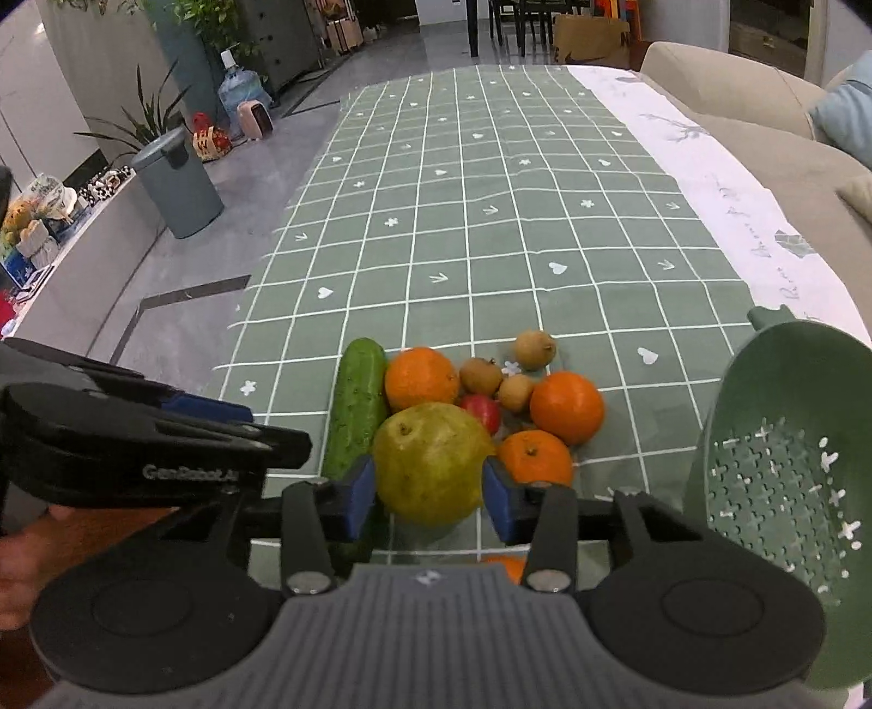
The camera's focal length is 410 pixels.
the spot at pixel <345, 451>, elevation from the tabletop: 34 mm.
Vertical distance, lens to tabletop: 226 mm.
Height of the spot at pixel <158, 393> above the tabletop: 110 mm.
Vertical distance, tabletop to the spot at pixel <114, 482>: 165 mm.
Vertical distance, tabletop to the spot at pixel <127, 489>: 161 mm.
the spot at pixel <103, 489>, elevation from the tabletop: 166 mm.
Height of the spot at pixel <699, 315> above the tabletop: 0 mm.
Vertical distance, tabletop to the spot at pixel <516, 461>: 32 mm.
